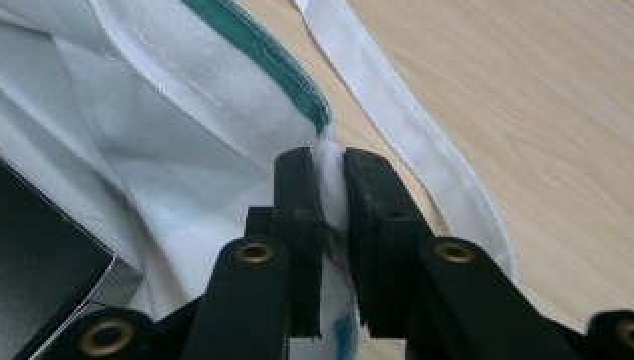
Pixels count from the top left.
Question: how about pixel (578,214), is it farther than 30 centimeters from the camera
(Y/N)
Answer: N

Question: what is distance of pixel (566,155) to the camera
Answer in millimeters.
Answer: 242 millimeters or so.

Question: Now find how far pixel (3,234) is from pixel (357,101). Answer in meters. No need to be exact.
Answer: roughly 0.16 meters

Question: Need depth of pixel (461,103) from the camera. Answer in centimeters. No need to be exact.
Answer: 24 centimeters.

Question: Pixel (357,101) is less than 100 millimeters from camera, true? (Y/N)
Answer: N

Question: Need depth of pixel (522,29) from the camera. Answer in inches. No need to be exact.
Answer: Maybe 11 inches.

